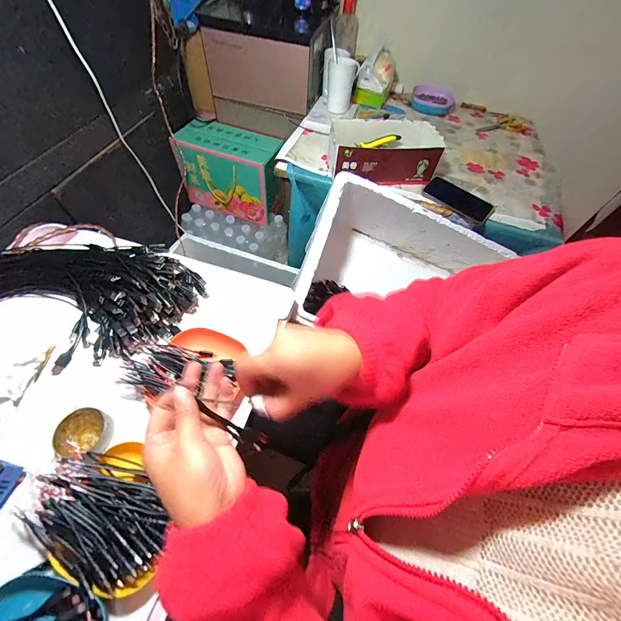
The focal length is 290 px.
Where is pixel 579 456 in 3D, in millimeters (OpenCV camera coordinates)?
(144, 78, 156)

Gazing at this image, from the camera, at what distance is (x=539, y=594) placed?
0.517 feet

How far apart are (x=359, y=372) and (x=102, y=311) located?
0.464m

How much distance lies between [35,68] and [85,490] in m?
0.774

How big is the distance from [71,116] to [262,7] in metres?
0.608

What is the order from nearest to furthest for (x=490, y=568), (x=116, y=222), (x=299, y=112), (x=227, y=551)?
1. (x=490, y=568)
2. (x=227, y=551)
3. (x=116, y=222)
4. (x=299, y=112)

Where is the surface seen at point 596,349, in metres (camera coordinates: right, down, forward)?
(0.172, 0.023, 0.174)

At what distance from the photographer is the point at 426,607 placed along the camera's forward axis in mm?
174

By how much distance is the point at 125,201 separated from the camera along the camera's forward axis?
2.577 feet

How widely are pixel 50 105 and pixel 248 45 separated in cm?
48.7

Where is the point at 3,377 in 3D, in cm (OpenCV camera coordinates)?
(-45.8, 10.0, 43.3)

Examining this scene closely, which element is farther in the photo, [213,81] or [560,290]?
[213,81]

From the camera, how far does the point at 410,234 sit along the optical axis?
752 millimetres

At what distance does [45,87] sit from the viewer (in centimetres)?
59.1

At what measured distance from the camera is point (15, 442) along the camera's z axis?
401 mm

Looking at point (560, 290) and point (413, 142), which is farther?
point (413, 142)

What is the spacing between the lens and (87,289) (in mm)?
508

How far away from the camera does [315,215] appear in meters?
0.843

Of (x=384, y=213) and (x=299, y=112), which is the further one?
(x=299, y=112)

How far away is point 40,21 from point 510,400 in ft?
3.065

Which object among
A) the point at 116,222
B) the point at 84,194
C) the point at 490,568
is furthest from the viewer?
the point at 116,222

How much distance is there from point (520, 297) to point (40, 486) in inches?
21.61

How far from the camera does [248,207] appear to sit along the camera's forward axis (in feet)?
3.318
